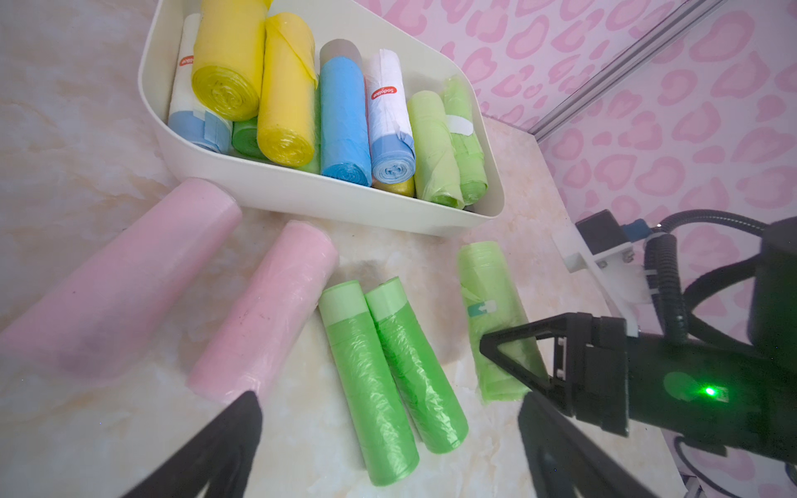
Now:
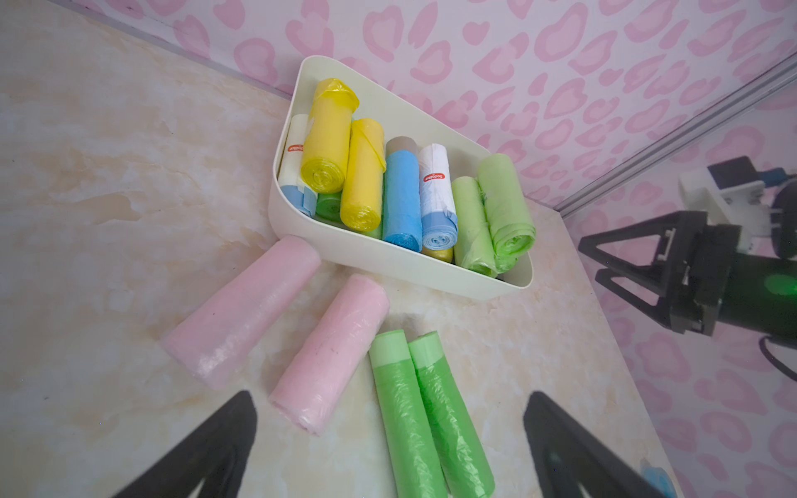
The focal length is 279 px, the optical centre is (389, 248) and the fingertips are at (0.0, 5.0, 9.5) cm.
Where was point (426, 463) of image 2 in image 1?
[391, 422]
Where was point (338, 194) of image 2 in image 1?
[255, 119]
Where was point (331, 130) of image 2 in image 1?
[227, 25]
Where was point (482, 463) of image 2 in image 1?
[454, 409]
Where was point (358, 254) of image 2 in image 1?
[290, 195]
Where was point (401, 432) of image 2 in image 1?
[360, 393]
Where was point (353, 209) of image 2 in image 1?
[272, 136]
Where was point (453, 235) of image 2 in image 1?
[410, 163]
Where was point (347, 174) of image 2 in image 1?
[262, 91]
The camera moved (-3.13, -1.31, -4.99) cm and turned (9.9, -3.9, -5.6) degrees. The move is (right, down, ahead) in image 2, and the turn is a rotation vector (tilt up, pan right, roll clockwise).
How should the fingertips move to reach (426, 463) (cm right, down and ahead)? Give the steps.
Same point in image 1: (391, 422)
Lens distortion: small
Without the rotation = (391, 422) rotated by (-9.9, 3.9, 5.6) degrees = (390, 498)
Shift in x = 390 - 426 = -36 px
Pixels from centre = 390 - 389 = 1 px
Depth = (focal length * move right - pixels from centre * move ahead) / shift = (279 * (-3.13) - 1 * (-4.99)) / (-36) = (-873.27 - (-4.99)) / (-36) = -868.28 / (-36) = 24.1 cm
Right of the camera ~ 3.2 cm
Down from the camera ~ 17.5 cm
Offset = (right, down, depth) - fingertips = (3.2, 17.5, 24.1) - (0.0, 5.0, 9.5) = (3.2, 12.5, 14.6) cm
If I closed now, would that point be between the fingertips? no
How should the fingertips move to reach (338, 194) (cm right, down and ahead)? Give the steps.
Same point in image 1: (255, 119)
Lens distortion: small
Without the rotation = (255, 119) rotated by (-9.9, 3.9, 5.6) degrees = (295, 166)
Shift in x = 295 - 338 = -43 px
Pixels from centre = 295 - 389 = -94 px
Depth = (focal length * move right - pixels from centre * move ahead) / shift = (279 * (-3.13) - (-94) * (-4.99)) / (-43) = (-873.27 - 469.06) / (-43) = -1342.33 / (-43) = 31.2 cm
Right of the camera ~ -5.7 cm
Down from the camera ~ -5.6 cm
Offset = (right, down, depth) - fingertips = (-5.7, -5.6, 31.2) - (0.0, 5.0, 9.5) = (-5.7, -10.6, 21.7) cm
If I closed now, would that point be between the fingertips? no
